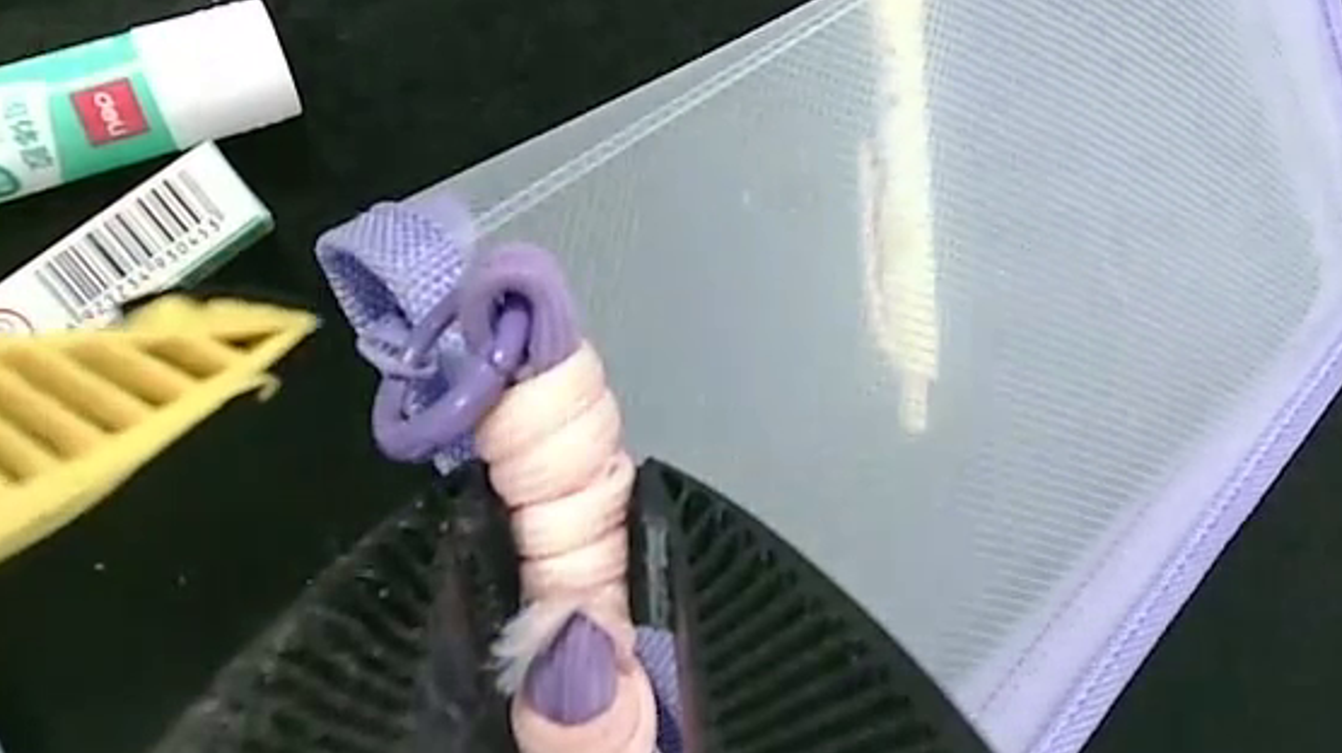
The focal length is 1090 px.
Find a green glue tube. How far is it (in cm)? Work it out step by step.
Position in the image: (27, 126)
Endpoints: (62, 51), (97, 172)
Size in pixels = √((97 - 62)² + (172 - 51)²) = 126 px
Actual size ≈ 1.9 cm
Depth = focal length · actual size / size in pixels = 1090 · 1.9 / 126 = 16.4 cm
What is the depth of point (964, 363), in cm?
22.5
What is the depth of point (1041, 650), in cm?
22.4
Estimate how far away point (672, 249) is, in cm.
21.0
